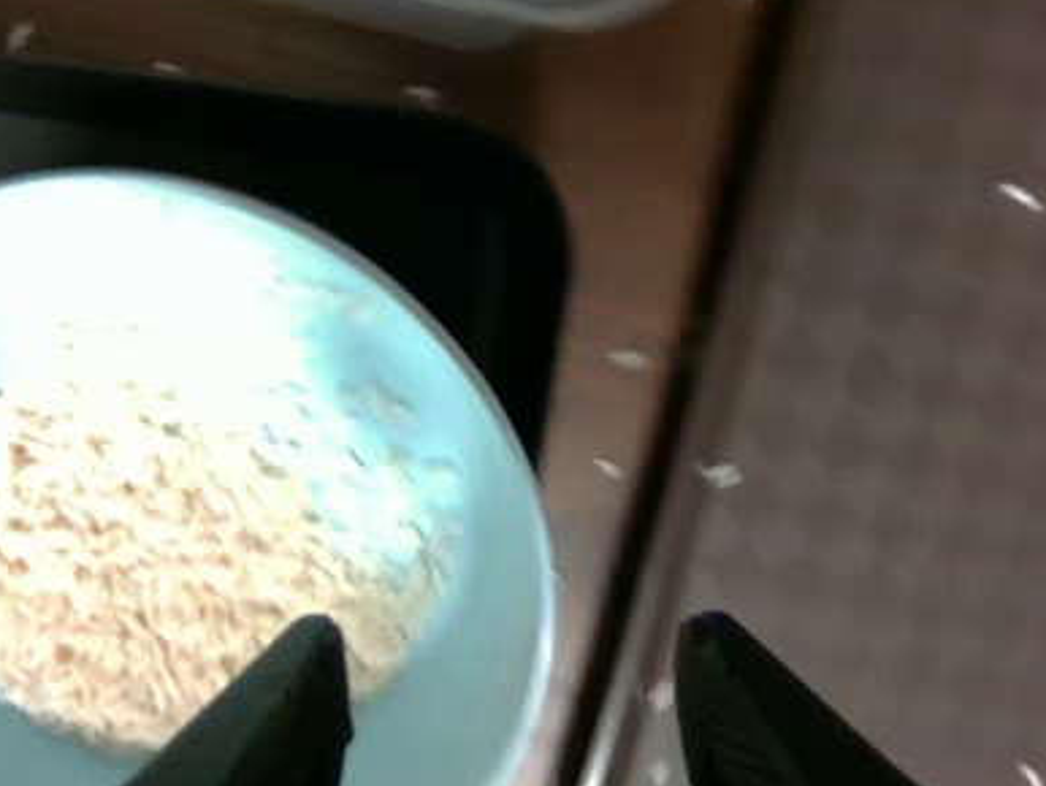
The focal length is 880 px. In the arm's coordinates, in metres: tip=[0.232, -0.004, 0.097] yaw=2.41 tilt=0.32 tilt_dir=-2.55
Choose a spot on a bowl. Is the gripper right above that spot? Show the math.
Bowl: pixel (112, 247)
Where the gripper would land: (480, 491)
Offset right in the picture ≈ -0.058 m
Offset up in the picture ≈ 0.042 m
Picture right, in the arm's axes = (cos(yaw), sin(yaw)) = (cos(2.41), sin(2.41)) = (-0.744, 0.668)
Picture up, in the arm's axes = (-sin(yaw), cos(yaw)) = (-0.668, -0.744)
Move = offset right * picture right + offset up * picture up = -0.058 * (-0.744, 0.668) + 0.042 * (-0.668, -0.744) = (0.015, -0.070) m
Target = tip + move = (0.232, -0.004) + (0.015, -0.070) = (0.247, -0.074) m
Distance to move = sqrt(0.015^2 + (-0.070)^2) = 0.072 m
Lined up (within 0.02 m)? 0.072 >= 0.02, so no
